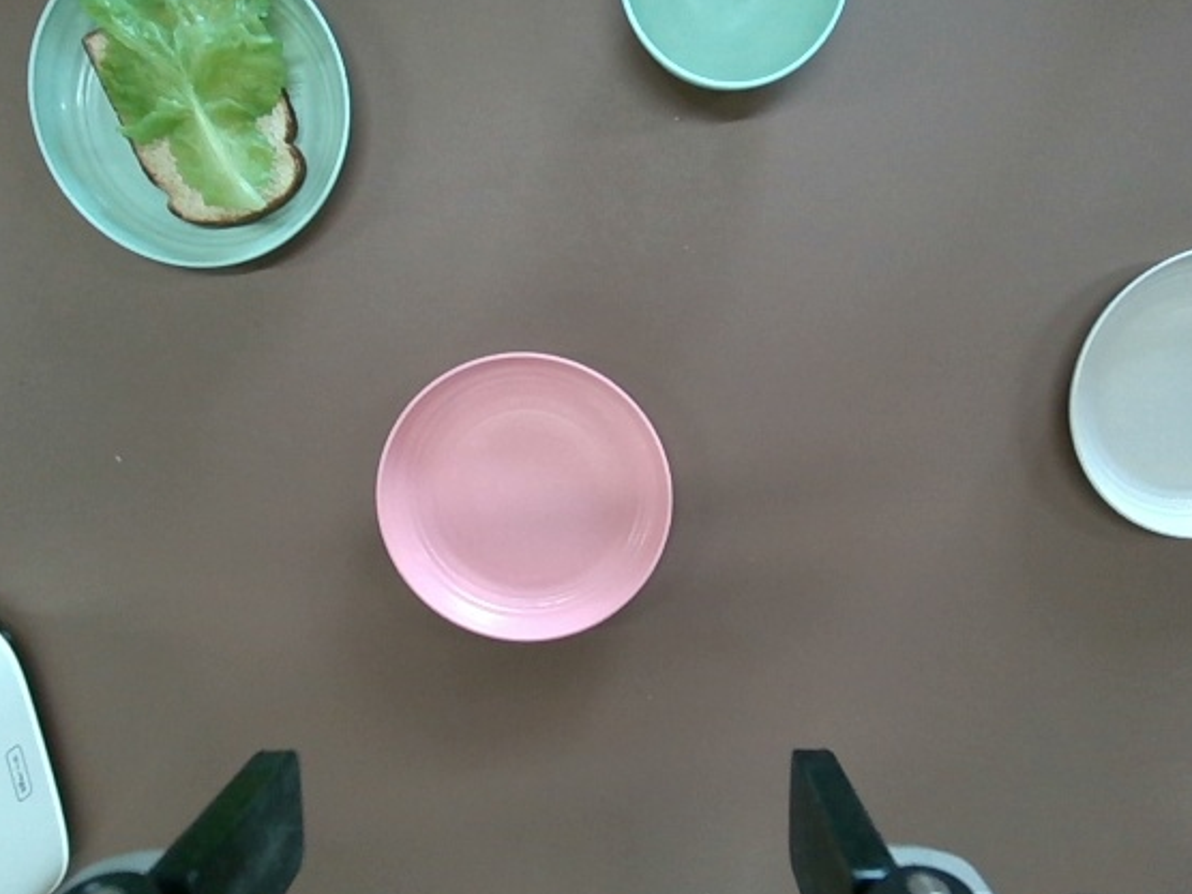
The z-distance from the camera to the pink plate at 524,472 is 578 mm.
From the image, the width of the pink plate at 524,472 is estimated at 197 mm.
